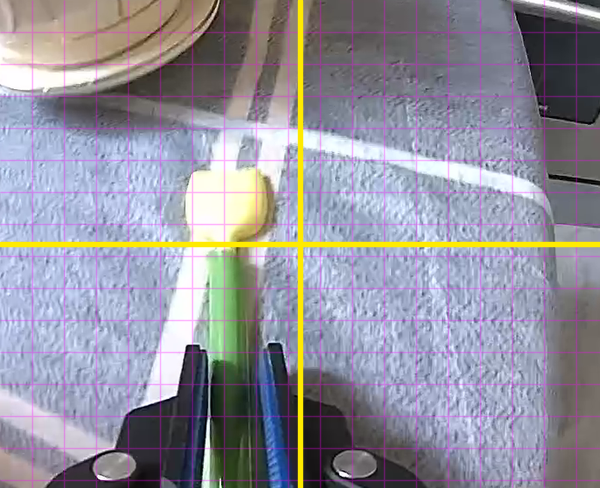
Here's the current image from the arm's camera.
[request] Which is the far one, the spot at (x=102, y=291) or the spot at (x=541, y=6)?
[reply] spot at (x=541, y=6)
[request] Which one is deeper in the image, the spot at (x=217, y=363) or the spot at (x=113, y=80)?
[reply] spot at (x=113, y=80)
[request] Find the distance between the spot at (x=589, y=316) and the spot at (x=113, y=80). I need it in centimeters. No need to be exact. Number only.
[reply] 75
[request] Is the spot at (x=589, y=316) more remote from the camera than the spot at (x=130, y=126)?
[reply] yep
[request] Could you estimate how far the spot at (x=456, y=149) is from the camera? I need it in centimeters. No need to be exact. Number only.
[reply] 18
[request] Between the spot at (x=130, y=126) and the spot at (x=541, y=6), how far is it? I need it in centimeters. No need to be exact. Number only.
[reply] 43
